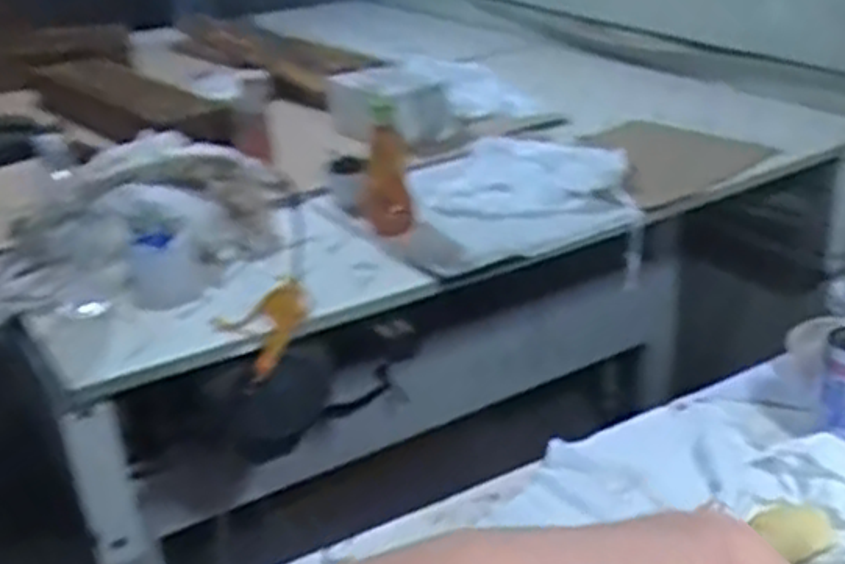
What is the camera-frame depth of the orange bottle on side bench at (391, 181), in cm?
134.1
